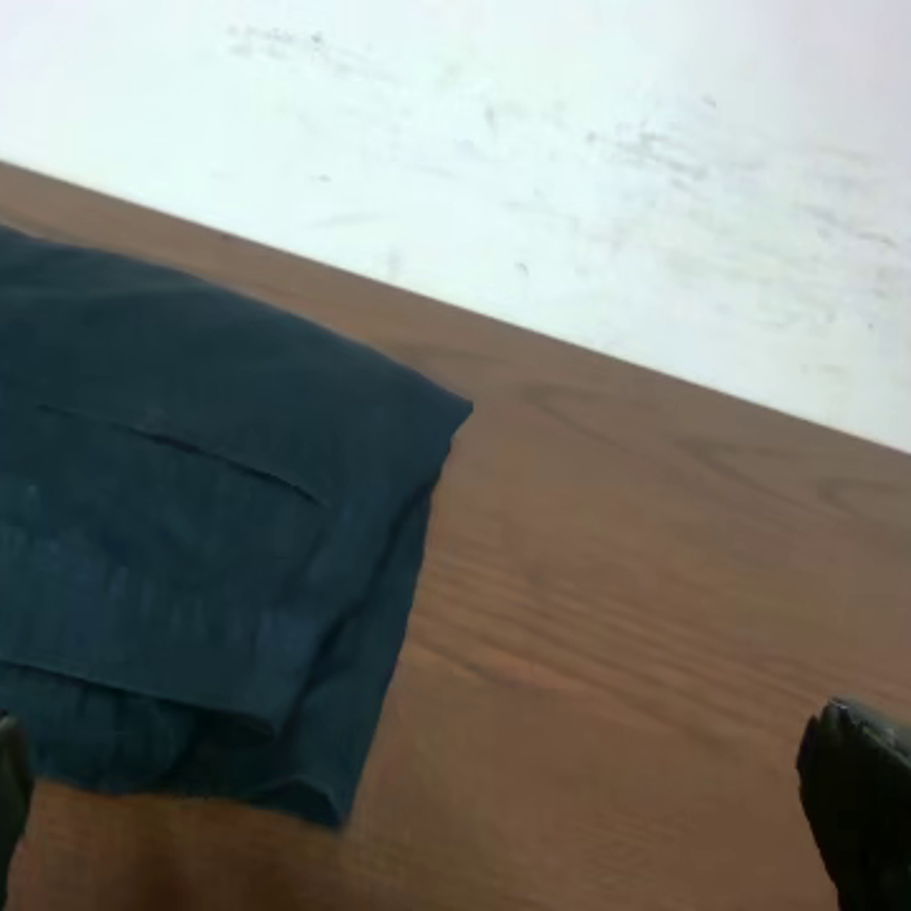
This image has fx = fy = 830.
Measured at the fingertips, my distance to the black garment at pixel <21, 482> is 0.22 metres.
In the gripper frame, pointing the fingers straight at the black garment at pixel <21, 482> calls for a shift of 0.13 metres to the left and 0.05 metres down.
